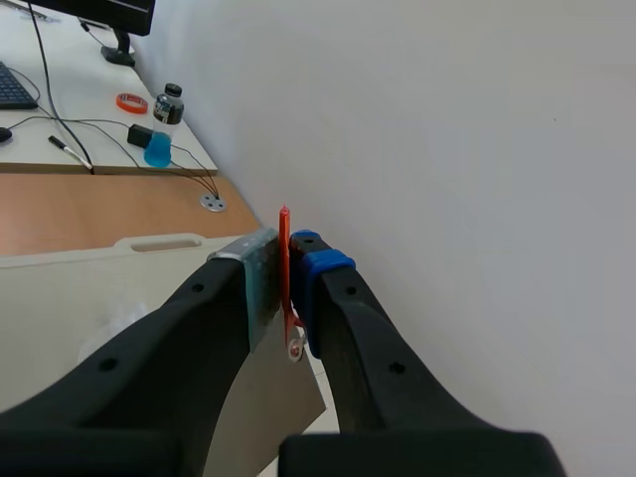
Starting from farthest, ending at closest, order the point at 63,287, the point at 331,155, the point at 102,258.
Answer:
the point at 331,155, the point at 102,258, the point at 63,287

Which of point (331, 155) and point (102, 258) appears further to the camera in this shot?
point (331, 155)

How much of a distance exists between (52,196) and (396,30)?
0.783m

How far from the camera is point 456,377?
69.8 centimetres

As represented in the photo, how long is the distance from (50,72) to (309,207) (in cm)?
93.5

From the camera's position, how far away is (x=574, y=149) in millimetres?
535

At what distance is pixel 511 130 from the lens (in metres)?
0.591

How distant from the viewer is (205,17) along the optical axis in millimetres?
1177

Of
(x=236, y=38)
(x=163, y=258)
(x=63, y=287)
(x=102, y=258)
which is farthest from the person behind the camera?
(x=236, y=38)

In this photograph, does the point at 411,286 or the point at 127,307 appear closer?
the point at 127,307

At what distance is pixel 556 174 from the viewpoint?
0.555 meters

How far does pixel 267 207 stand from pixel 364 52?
46.3 centimetres

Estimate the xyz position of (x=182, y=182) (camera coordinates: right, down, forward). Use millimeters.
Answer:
(-387, -147, 1062)

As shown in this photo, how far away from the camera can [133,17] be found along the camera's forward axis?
3.987 ft

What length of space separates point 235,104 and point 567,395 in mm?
1021

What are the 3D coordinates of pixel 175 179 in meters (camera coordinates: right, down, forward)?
(-0.406, -0.155, 1.060)

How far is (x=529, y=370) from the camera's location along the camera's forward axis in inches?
23.92

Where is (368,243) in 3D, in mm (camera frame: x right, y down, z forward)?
(93, 16, 815)

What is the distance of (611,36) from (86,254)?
2.389ft

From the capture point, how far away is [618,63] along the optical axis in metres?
0.492

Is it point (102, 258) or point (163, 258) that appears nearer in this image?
point (102, 258)

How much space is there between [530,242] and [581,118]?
187mm

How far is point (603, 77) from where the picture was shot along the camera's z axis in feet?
1.653
